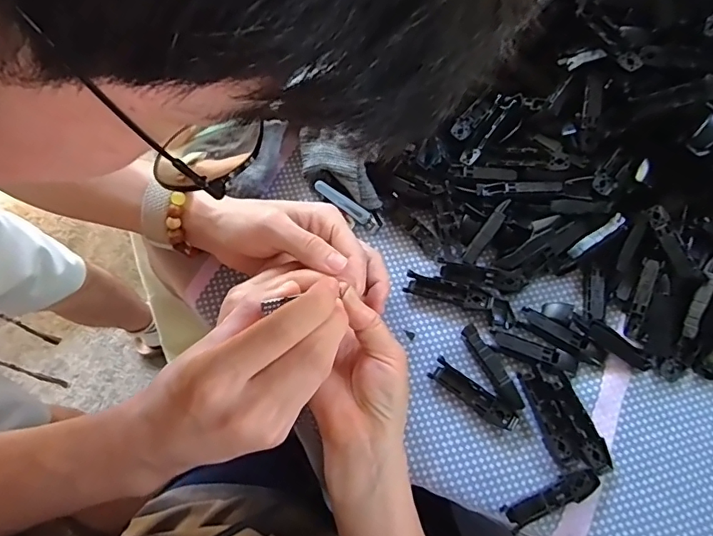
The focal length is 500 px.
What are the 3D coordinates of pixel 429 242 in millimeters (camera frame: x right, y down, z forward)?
(61, -22, 413)

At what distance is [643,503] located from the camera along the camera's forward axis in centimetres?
34.2

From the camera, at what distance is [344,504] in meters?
0.32

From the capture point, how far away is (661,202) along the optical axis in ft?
1.28

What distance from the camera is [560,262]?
15.79 inches

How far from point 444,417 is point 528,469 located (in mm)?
67

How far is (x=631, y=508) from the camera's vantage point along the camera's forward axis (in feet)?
1.12

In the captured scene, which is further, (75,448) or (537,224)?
(537,224)

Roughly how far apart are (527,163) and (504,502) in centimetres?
26.3

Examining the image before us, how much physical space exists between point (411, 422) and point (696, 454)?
20.3cm

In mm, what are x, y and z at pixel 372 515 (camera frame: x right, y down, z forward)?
(10, 157, 315)

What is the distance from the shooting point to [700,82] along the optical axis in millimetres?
361

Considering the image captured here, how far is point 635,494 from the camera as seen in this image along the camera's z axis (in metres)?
0.34

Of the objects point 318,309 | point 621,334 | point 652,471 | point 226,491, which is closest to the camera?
point 318,309

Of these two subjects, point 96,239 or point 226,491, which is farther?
point 96,239

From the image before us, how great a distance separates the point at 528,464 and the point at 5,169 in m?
0.35

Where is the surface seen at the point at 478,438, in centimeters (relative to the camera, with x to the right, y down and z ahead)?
(8.8, 12.2, 35.8)

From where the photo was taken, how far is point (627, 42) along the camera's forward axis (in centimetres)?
37.9

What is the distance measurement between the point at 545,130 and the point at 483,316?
167 millimetres

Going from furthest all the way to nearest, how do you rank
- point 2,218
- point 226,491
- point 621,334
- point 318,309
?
point 2,218 > point 226,491 > point 621,334 > point 318,309

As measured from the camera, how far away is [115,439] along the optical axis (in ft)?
0.87

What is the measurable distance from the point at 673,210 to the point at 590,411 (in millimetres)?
171
